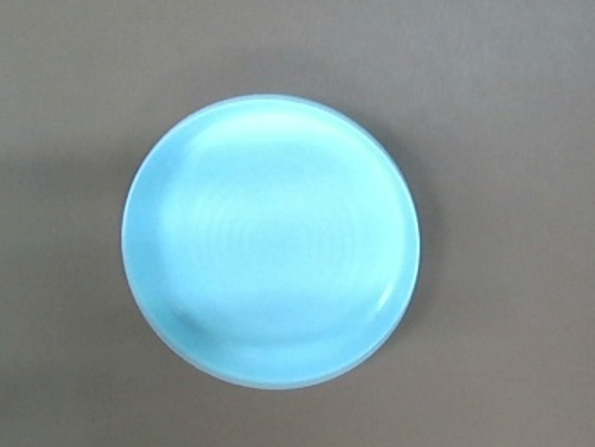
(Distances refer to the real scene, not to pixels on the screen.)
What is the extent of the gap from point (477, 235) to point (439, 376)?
10.5cm

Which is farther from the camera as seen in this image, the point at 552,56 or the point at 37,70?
the point at 37,70

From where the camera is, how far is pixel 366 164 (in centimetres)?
41.4

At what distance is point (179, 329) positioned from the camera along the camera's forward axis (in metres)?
0.43

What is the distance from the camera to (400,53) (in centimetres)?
40.6

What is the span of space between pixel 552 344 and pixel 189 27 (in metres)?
0.31

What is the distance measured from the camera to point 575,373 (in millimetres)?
434

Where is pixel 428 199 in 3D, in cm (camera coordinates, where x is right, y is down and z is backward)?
(8.6, -1.5, -42.3)

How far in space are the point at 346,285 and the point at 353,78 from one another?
0.434 ft

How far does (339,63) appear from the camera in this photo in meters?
0.41

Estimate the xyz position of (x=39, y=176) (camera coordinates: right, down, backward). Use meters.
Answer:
(-0.161, -0.028, -0.443)

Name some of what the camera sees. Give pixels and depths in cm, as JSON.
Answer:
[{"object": "smooth round plate", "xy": [270, 242], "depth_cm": 43.4}]

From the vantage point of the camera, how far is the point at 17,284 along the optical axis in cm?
45.9

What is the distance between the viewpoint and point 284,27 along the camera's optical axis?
1.348 ft

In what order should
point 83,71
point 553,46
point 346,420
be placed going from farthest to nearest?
point 346,420 → point 83,71 → point 553,46

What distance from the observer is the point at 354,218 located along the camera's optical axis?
424 millimetres

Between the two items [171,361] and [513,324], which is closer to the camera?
[513,324]

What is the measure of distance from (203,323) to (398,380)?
0.14 metres
